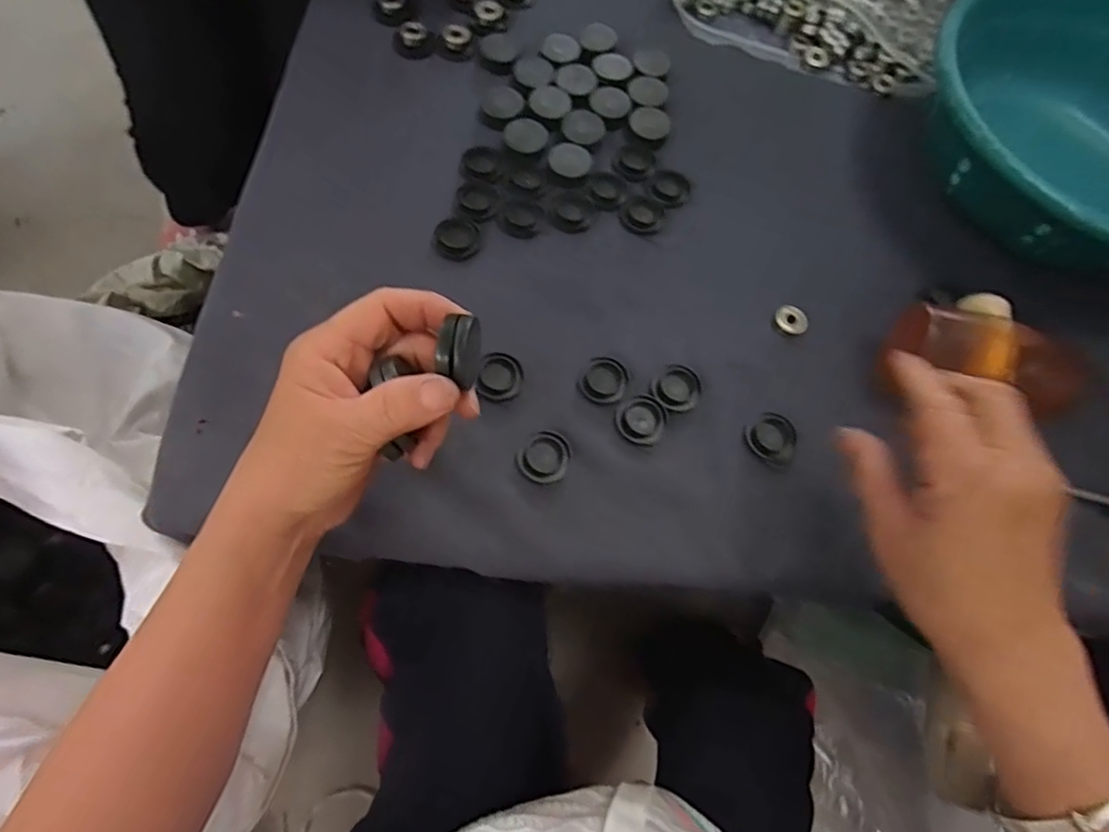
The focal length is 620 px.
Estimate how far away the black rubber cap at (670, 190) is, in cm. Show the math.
Opposite edges: (648, 188), (691, 188)
True span: about 3.2 cm
Span in the image = 691 - 648 = 43 px
Distance from the camera = focal length * true span / span in the image = 620 * 3.2 / 43 = 46.1 cm
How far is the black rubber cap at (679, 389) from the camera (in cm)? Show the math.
Opposite edges: (661, 373), (695, 406)
True span: about 3.2 cm
Span in the image = sqrt((695 - 661)^2 + (406 - 373)^2) = 47 px
Distance from the camera = focal length * true span / span in the image = 620 * 3.2 / 47 = 42.2 cm
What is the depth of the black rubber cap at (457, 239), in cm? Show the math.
Opposite edges: (432, 239), (481, 239)
True span: about 3.5 cm
Span in the image = 481 - 432 = 49 px
Distance from the camera = focal length * true span / span in the image = 620 * 3.5 / 49 = 44.3 cm
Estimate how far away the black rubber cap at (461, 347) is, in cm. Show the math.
Opposite edges: (467, 313), (461, 391)
True span: about 3.3 cm
Span in the image = sqrt((467 - 461)^2 + (391 - 313)^2) = 78 px
Distance from the camera = focal length * true span / span in the image = 620 * 3.3 / 78 = 26.2 cm
